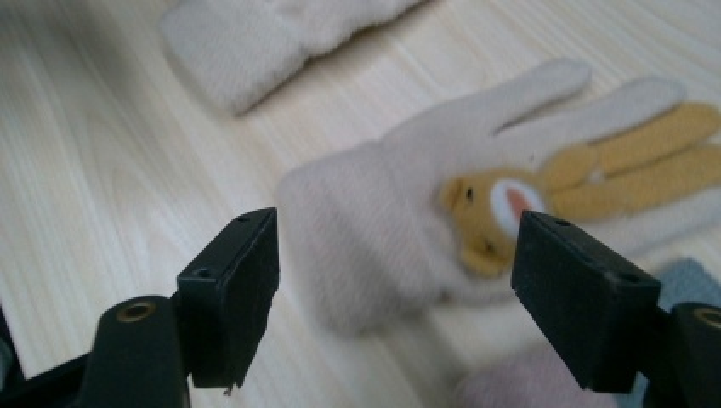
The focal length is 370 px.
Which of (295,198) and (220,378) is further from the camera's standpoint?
(295,198)

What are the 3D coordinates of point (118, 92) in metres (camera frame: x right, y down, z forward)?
(-0.134, -0.062, 0.203)

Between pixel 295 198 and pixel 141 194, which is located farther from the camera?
pixel 141 194

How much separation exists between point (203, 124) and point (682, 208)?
23.1cm

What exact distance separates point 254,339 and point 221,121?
0.143m

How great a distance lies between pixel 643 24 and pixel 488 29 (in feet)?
0.271

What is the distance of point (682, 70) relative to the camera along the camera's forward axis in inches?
7.38

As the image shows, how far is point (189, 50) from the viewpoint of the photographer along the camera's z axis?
0.193 metres

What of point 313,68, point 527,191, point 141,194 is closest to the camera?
point 527,191

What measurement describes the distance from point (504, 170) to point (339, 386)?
11.0 cm

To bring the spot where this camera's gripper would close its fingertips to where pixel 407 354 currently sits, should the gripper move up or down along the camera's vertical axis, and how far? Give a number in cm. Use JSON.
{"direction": "down", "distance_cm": 5.4}

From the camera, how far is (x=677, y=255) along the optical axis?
0.156m

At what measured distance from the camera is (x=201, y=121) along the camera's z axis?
0.193 meters

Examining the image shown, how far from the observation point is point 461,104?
0.597 ft

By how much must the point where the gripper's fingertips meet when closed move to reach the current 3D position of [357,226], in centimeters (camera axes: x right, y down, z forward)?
(-1.0, 0.3, 4.1)

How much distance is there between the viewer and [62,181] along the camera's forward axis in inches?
7.28

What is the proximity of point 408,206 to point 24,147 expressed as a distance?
0.203m

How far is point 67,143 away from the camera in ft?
0.632

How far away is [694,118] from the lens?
0.540 ft

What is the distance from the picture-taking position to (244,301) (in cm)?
7.4

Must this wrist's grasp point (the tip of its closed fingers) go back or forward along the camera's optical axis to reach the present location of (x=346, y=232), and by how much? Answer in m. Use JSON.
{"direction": "forward", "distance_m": 0.041}

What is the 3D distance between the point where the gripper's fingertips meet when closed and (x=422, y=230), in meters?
0.044

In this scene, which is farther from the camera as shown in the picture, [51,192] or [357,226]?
[51,192]

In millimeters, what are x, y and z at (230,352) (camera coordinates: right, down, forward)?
(-24, 27, 67)

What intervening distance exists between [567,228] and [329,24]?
171 mm

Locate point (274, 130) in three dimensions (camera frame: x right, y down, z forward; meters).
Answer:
(-0.044, -0.038, 0.189)

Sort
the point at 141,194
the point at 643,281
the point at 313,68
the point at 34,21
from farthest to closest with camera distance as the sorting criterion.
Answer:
the point at 34,21, the point at 313,68, the point at 141,194, the point at 643,281
